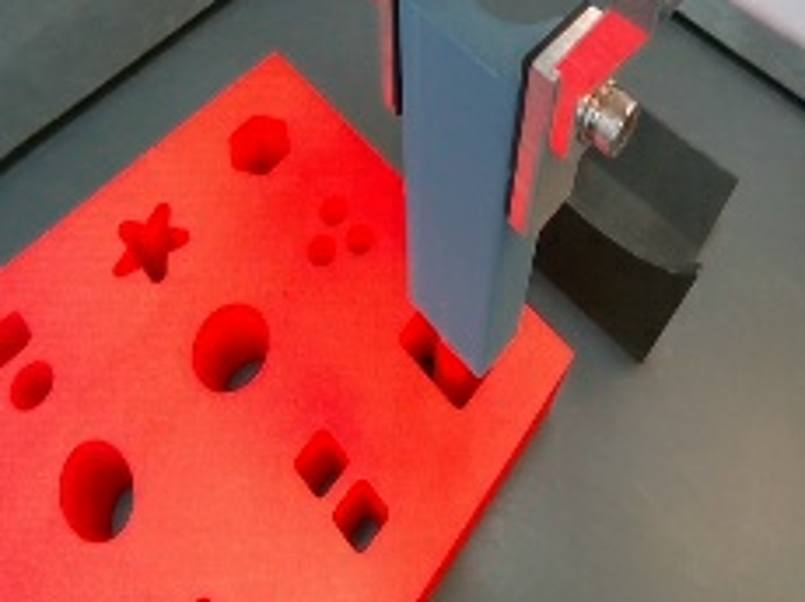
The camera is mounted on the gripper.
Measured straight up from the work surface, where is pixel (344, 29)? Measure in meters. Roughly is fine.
It's 0.00 m up.
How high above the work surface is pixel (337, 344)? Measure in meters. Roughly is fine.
It's 0.05 m up.
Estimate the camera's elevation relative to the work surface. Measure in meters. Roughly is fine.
It's 0.28 m up.
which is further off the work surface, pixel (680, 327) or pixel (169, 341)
Pixel (169, 341) is higher.
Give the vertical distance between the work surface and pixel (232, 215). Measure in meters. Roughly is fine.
Its height is 0.05 m.
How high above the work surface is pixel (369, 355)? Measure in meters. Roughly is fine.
Its height is 0.05 m.
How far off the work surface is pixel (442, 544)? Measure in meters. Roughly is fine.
It's 0.05 m up.
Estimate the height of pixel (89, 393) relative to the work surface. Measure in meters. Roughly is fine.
It's 0.05 m up.
